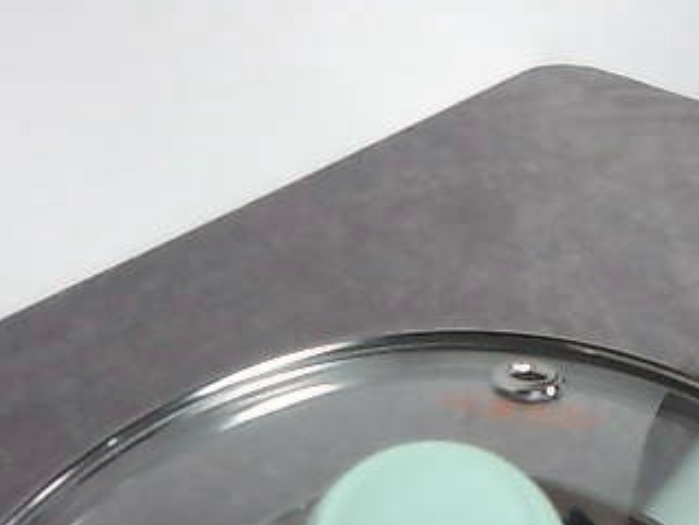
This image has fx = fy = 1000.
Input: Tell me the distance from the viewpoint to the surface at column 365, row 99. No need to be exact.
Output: Approximately 77 cm
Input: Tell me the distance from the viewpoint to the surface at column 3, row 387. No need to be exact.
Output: Approximately 54 cm
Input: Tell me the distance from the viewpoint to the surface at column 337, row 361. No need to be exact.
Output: Approximately 19 cm
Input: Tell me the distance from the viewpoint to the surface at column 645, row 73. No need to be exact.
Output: Approximately 109 cm
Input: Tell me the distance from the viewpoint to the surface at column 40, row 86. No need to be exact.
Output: Approximately 57 cm
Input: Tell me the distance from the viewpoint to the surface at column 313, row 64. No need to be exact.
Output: Approximately 71 cm
